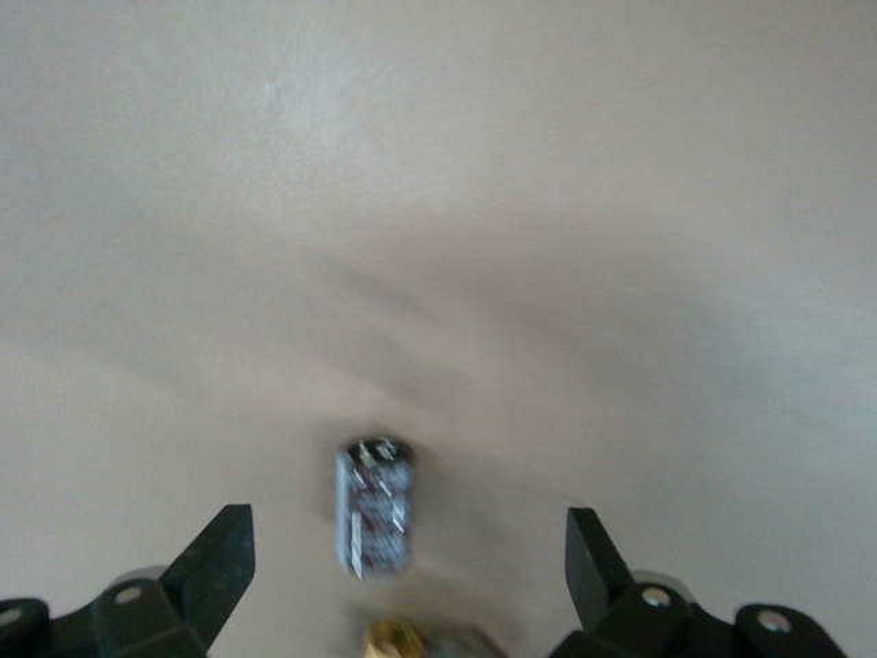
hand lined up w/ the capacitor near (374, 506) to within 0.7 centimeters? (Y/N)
N
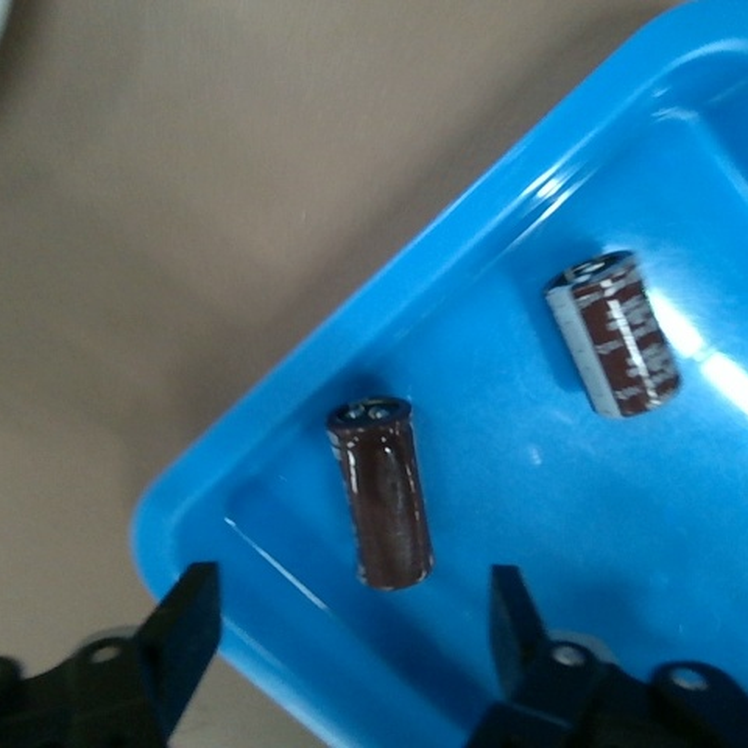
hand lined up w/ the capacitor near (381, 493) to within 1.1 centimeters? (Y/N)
N
